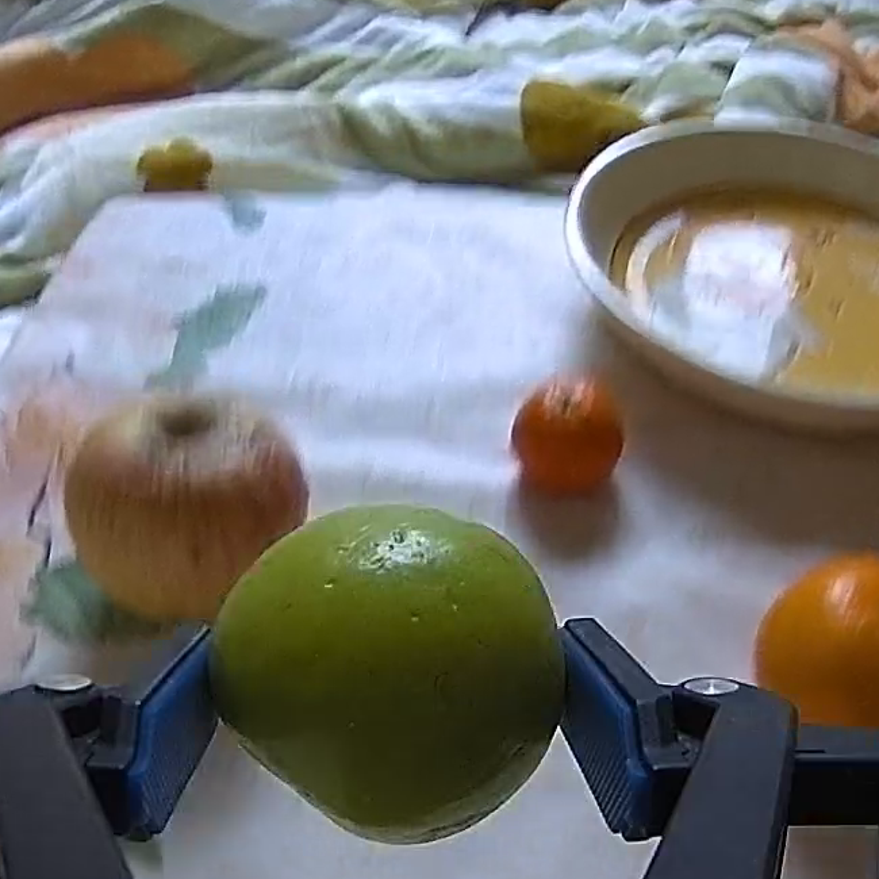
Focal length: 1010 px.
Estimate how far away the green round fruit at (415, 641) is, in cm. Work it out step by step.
True size ≈ 4.1 cm
Endpoints: (289, 784), (506, 541)
Size in pixels = √((506 - 289)² + (784 - 541)²) = 326 px
Depth = focal length · true size / size in pixels = 1010 · 4.1 / 326 = 12.7 cm
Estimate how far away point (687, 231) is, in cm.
42.1
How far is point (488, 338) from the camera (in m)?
0.388
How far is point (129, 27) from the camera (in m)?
0.905
